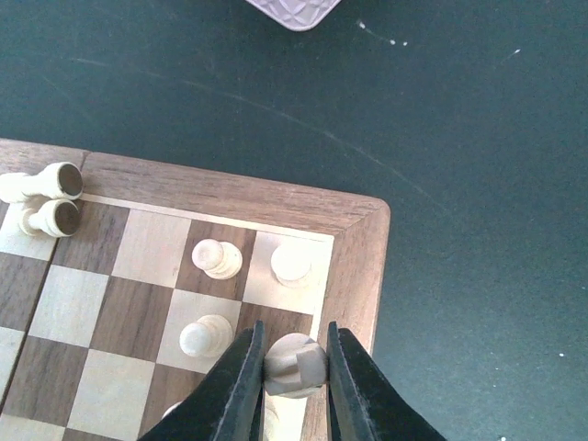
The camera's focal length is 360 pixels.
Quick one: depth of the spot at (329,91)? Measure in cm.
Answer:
19.6 centimetres
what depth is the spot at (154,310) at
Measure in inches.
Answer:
5.9 inches
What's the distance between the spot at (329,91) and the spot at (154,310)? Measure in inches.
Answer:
5.5 inches
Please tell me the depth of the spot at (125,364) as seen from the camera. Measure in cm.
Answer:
14.6 centimetres
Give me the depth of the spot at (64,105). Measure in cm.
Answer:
20.6 centimetres
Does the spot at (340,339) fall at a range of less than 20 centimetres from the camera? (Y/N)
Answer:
Y
